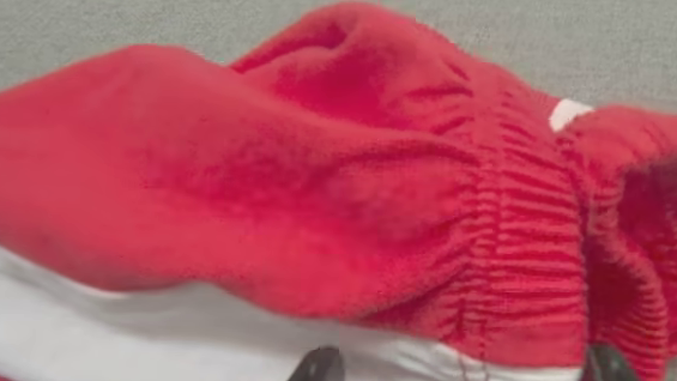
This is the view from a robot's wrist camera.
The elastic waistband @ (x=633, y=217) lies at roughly 0.094 metres from the camera.
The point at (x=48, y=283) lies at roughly 0.126 metres from the camera.
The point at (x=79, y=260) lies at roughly 0.114 metres from the camera.
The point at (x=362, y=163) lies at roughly 0.100 metres from the camera.
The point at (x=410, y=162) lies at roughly 0.098 metres from the camera.
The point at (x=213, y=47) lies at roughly 0.248 metres from the camera.
